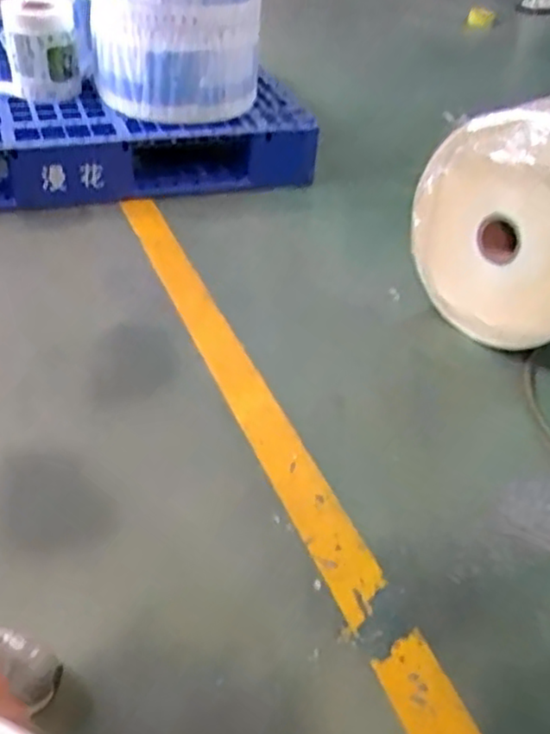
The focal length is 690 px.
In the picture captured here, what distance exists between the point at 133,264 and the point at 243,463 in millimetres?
607

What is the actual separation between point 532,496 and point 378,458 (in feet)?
0.840

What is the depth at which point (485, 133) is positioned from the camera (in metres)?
1.216

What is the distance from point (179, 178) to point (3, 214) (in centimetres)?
41.4

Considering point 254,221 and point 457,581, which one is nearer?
point 457,581

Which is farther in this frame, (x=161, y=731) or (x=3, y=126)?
(x=3, y=126)

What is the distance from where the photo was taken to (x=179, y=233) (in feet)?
5.611

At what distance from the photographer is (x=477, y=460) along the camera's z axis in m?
1.190

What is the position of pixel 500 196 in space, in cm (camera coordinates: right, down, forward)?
(38.1, -28.1, 124.7)

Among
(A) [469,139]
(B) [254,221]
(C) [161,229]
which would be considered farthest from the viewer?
(B) [254,221]

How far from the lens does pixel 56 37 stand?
1667mm

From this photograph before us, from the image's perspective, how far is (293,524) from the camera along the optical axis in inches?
39.19

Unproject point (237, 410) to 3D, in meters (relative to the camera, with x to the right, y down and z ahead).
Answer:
(-0.067, 0.079, 1.205)

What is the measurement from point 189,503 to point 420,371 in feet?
1.933

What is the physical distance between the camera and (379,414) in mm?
1294

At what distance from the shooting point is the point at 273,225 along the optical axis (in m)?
1.754

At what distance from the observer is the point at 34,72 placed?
168.6 cm

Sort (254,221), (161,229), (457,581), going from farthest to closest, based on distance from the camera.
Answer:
1. (254,221)
2. (161,229)
3. (457,581)

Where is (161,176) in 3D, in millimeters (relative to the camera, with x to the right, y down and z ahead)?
(-269, -439, 1697)

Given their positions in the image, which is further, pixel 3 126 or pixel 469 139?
pixel 3 126

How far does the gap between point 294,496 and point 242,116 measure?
1.005 meters

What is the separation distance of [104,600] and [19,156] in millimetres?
1115

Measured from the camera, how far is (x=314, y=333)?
59.29 inches
